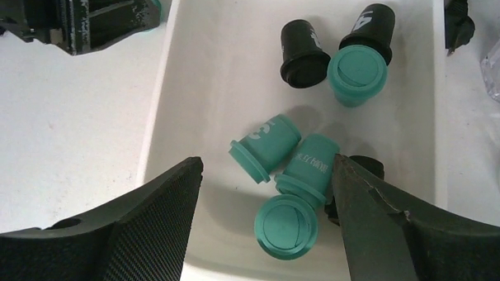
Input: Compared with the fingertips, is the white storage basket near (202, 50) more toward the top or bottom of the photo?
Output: top
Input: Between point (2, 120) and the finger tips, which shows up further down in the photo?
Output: the finger tips
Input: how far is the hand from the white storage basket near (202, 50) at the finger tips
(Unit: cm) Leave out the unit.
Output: 12.7
